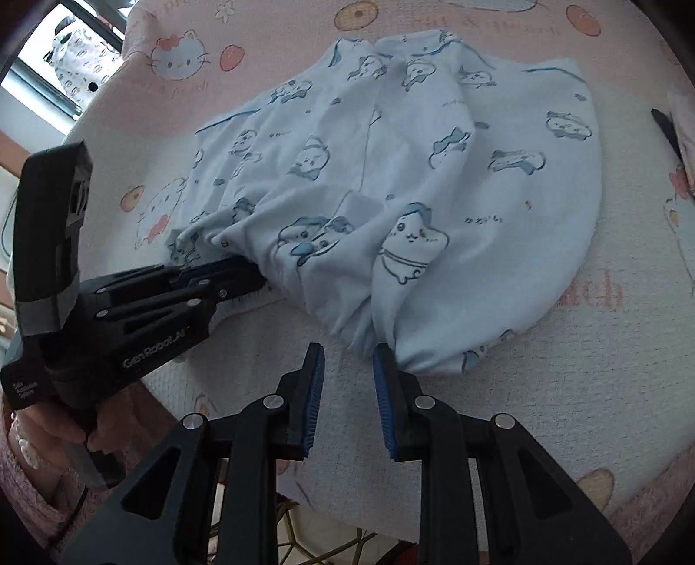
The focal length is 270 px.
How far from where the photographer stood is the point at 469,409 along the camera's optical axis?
4.70 inches

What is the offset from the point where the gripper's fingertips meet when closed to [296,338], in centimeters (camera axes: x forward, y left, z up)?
(3.4, 3.2, 0.3)

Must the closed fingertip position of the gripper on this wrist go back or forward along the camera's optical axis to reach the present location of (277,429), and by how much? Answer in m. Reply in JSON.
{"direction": "back", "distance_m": 0.053}

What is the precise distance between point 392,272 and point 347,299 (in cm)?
2.7

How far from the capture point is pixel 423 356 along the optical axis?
118 millimetres

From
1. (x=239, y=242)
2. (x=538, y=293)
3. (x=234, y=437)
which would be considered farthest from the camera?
(x=239, y=242)

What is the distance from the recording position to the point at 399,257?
0.399 ft

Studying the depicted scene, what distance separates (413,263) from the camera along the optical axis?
0.392ft

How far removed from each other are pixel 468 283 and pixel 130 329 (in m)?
0.169

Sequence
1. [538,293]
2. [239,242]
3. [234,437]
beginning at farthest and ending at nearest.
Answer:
1. [239,242]
2. [538,293]
3. [234,437]

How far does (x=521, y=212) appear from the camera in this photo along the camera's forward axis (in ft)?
0.397

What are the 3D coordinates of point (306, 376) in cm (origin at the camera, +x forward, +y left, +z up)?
(10.3, 1.5, -3.7)

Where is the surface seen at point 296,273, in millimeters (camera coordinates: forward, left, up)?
(135, 24, 5)

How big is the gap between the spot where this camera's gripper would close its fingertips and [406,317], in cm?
3.5

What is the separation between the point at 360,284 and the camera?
0.132 meters

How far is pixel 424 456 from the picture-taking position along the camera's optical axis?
6.7cm

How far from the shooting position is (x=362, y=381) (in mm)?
145

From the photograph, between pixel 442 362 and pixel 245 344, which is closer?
pixel 442 362

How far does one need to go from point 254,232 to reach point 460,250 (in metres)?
0.113

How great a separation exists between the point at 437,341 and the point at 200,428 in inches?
4.12

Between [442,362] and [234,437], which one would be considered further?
[442,362]

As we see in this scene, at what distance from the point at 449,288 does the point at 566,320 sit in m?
0.077

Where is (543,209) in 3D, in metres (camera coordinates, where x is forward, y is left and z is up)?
(0.118, -0.114, 0.043)

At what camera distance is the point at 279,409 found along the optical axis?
0.270 ft

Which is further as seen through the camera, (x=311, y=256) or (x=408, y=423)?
(x=311, y=256)

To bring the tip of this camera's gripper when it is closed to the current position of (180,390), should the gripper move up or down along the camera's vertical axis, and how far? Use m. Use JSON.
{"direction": "down", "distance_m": 0.057}

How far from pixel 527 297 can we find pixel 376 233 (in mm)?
82
